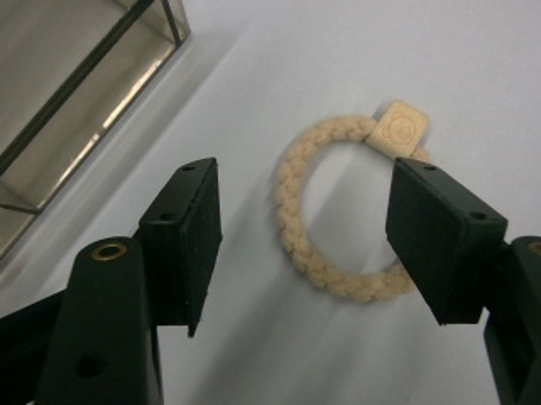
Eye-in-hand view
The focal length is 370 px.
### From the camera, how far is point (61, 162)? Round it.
11 centimetres

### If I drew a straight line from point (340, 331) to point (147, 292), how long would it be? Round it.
7 centimetres

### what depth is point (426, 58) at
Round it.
13 centimetres

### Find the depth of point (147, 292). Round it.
6 centimetres

